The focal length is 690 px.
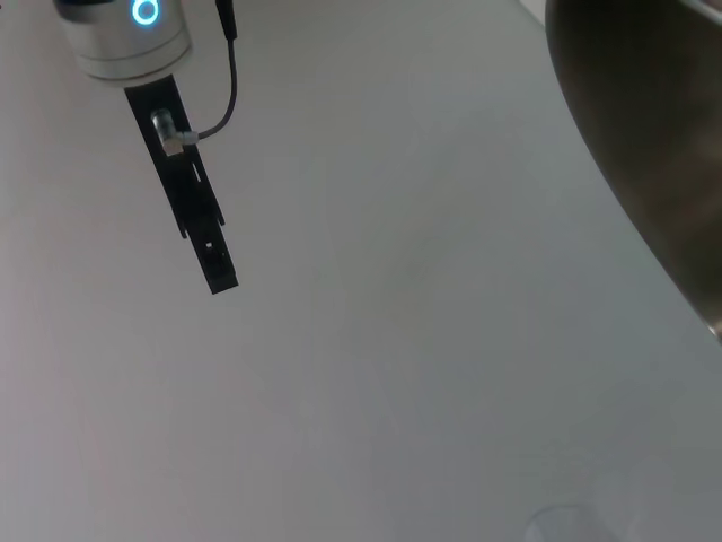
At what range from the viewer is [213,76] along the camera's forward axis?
448 mm

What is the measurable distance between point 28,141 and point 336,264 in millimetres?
205

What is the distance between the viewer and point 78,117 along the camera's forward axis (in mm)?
431

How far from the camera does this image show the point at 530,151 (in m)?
0.480

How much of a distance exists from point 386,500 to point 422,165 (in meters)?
0.226

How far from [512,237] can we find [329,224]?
127 millimetres

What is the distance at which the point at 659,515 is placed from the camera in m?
0.485

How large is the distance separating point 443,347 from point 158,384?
7.40 inches

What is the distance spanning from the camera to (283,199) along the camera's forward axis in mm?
452

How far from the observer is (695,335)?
0.494m

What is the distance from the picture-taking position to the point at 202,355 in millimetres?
442

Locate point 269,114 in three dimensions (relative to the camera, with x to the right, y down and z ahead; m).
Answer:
(-0.055, -0.104, 0.451)

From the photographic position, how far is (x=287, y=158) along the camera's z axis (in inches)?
17.81

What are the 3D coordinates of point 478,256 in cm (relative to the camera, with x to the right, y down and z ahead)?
(8.6, -1.2, 47.1)

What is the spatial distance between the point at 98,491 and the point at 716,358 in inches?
16.88

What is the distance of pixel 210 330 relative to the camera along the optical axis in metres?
0.443

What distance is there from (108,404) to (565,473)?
0.307 meters

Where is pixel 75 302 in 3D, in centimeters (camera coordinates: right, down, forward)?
(-17.3, 1.7, 43.0)
